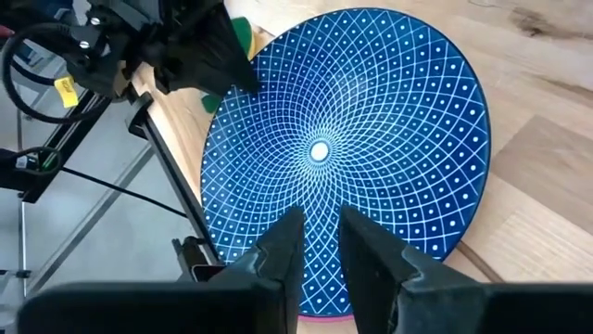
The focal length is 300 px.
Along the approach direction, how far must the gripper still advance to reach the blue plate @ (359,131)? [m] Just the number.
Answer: 0.116
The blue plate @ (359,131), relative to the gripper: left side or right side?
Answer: right
